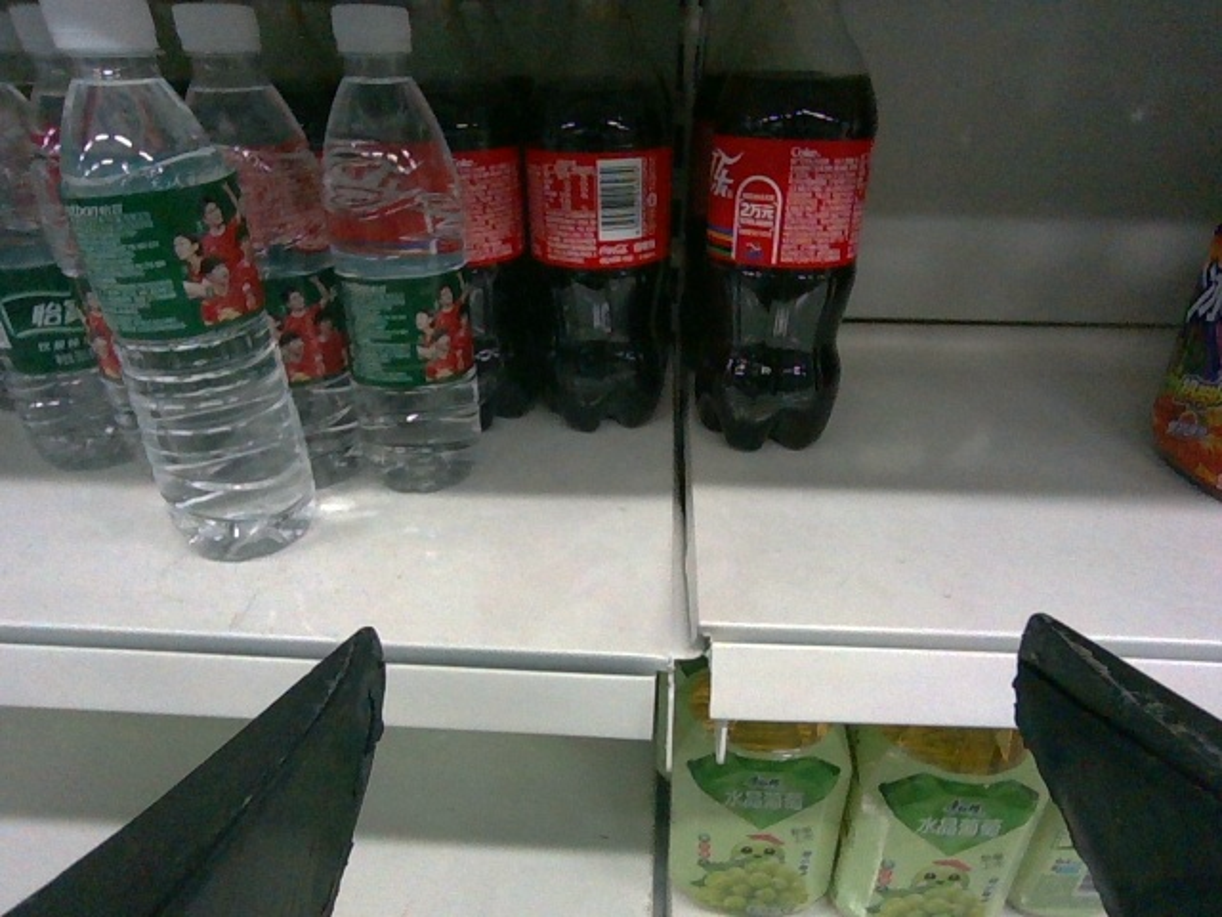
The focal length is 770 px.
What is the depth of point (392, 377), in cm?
36.4
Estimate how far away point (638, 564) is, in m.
0.353
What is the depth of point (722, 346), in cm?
41.1
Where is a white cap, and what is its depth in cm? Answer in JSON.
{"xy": [367, 29], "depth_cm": 30.9}
